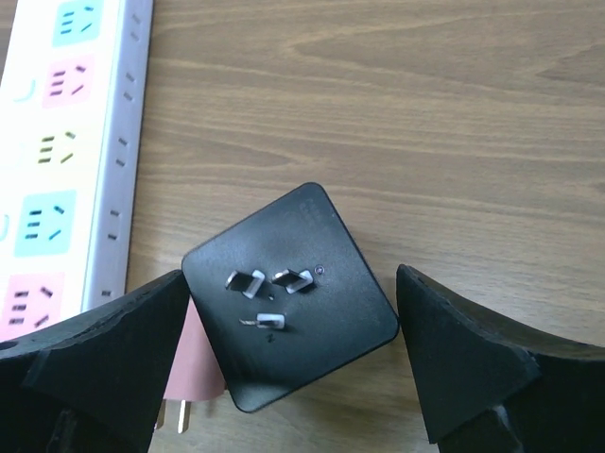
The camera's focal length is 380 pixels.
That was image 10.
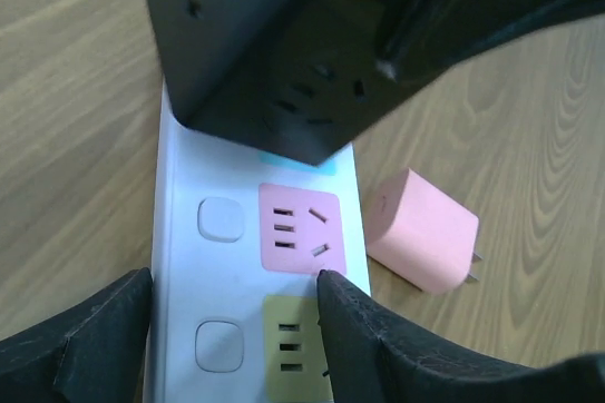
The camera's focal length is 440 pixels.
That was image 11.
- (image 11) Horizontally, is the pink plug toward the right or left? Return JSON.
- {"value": "right"}
